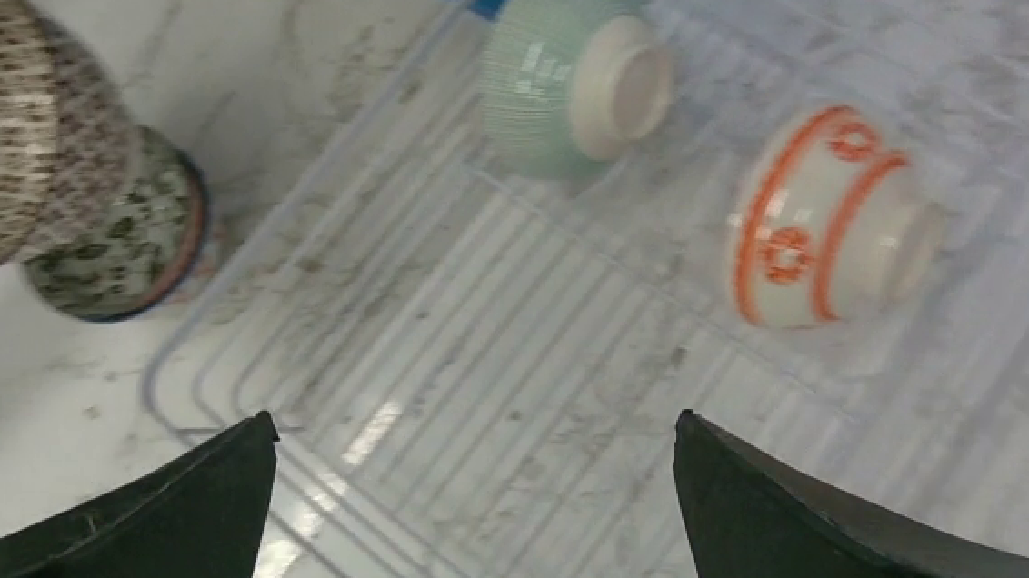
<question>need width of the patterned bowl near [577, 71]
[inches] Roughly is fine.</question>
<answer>4 in</answer>
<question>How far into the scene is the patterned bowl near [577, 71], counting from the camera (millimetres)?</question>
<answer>337 mm</answer>
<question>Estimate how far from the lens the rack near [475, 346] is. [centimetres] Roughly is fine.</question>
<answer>43 cm</answer>
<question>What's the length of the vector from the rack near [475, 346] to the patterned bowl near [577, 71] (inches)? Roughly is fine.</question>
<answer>7 in</answer>
